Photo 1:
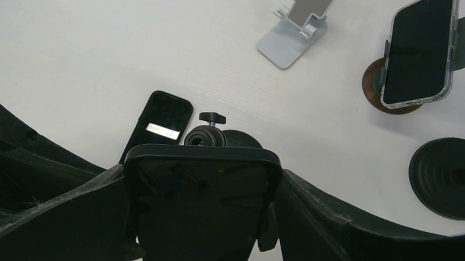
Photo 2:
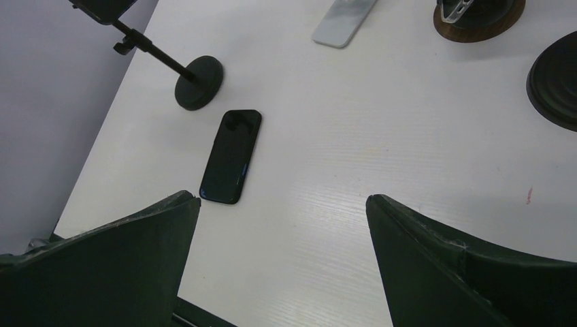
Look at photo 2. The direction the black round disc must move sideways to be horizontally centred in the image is right.
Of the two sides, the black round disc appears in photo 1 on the right.
